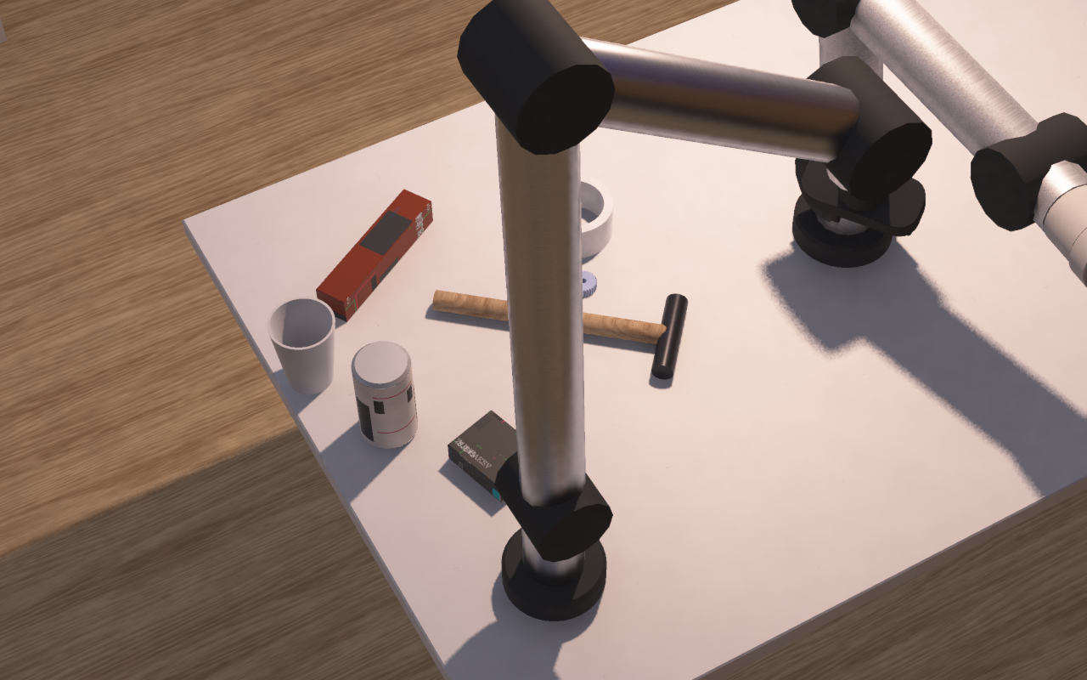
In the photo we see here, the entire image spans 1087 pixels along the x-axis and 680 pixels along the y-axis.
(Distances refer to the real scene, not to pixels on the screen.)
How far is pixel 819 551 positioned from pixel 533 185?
72.6 centimetres

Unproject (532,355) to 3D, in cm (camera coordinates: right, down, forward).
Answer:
(-1.0, 1.4, 163.1)

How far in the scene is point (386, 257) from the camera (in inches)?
87.97

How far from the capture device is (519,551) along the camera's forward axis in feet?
6.462

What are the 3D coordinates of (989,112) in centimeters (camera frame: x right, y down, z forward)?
(46.9, -23.9, 193.8)

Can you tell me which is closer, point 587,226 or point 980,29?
point 587,226

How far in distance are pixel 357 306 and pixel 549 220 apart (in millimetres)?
771

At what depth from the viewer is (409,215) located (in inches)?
89.24

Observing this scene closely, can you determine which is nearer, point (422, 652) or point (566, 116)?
point (566, 116)

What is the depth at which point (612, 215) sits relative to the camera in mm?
2270

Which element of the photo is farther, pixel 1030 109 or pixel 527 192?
pixel 1030 109

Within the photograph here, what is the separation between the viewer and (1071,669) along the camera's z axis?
8.719ft

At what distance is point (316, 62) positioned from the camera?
11.345ft

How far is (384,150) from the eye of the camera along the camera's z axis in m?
2.388

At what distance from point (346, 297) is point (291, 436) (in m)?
0.784

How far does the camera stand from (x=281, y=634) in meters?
2.705

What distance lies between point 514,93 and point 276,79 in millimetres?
2152

